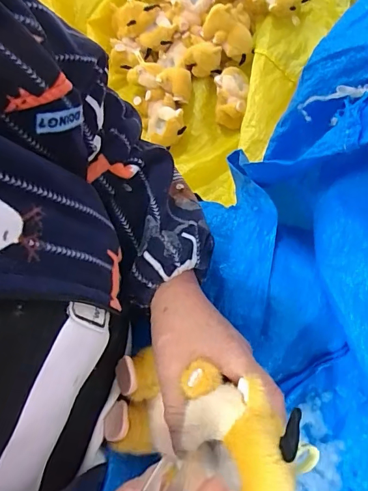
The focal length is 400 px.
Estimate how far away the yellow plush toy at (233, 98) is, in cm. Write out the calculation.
Edge pixels: (231, 66), (231, 130)
True span ≈ 15.3 cm
Apparent span = 130 − 66 = 64 px
Distance = focal length × true span ÷ apparent span = 400 × 15.3 ÷ 64 = 95.6 cm
